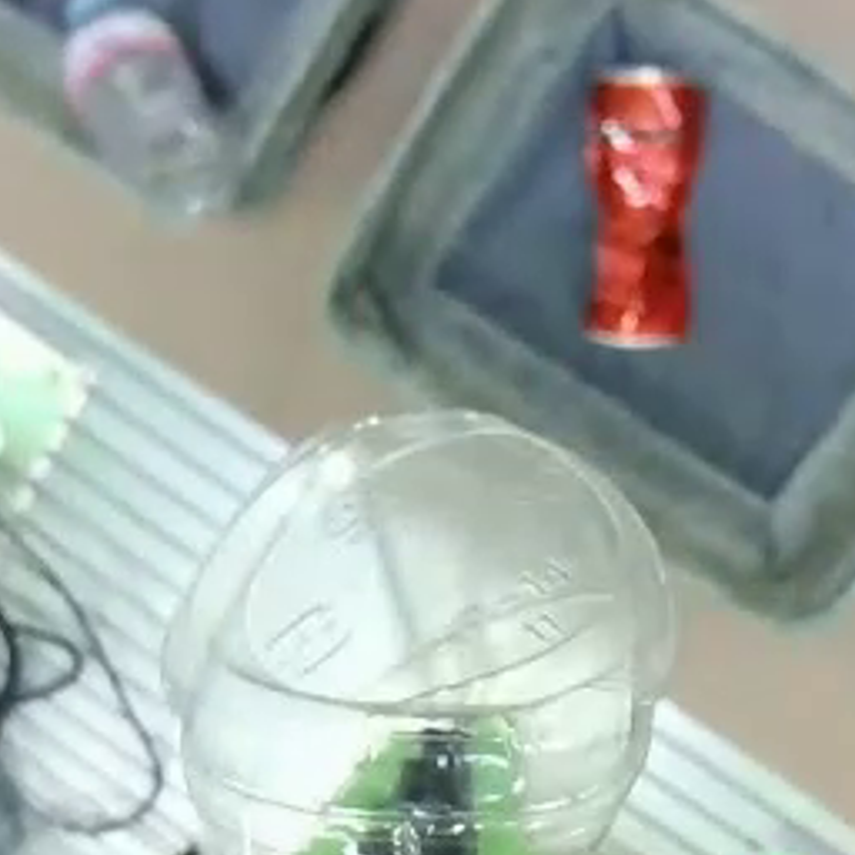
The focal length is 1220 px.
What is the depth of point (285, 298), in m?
0.63
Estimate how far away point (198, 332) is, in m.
0.65
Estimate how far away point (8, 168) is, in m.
0.64
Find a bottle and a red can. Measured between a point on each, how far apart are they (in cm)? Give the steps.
Bottle: at (131, 91), depth ≈ 51.0 cm
Red can: at (646, 108), depth ≈ 51.5 cm
Difference across the image ≈ 22.6 cm
Depth difference = 51.5 − 51.0 = 0.5 cm
Straight-line distance = √(difference across the image² + depth difference²) = √(22.6² + 0.5²) = 22.6 cm
